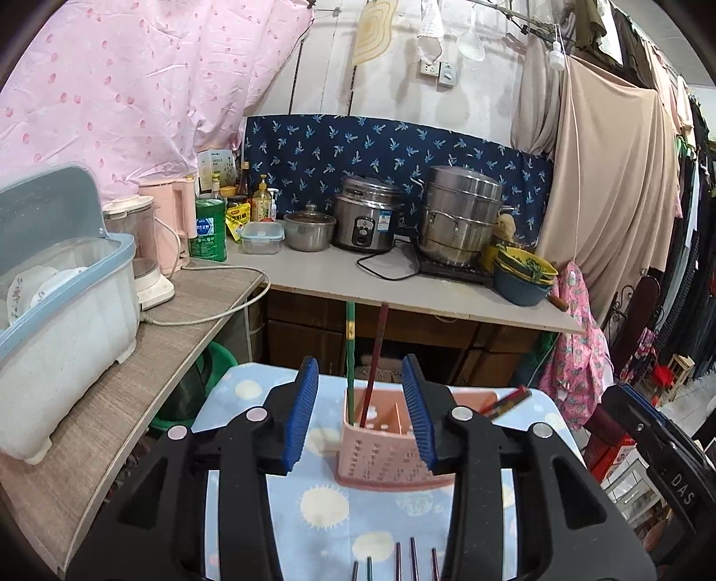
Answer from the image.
Operator: Checking: how far is the pink holder near x=389, y=456 from the blue table near x=322, y=505?
Robot: Around 12.1 centimetres.
Operator: Checking: how far is pixel x=449, y=313 from pixel x=577, y=396?
Robot: Around 73.3 centimetres.
Operator: Checking: how far is pixel x=519, y=270 from pixel x=366, y=150?
Robot: Around 77.4 centimetres.
Operator: Checking: how far is pixel x=249, y=145 from pixel x=389, y=429?
Robot: Around 126.9 centimetres.
Operator: Estimate depth: the blue table near x=322, y=505.
Robot: About 26.7 centimetres from the camera.
Operator: Distance of the pink holder near x=389, y=456 from the lens?
Robot: 25.9 centimetres.
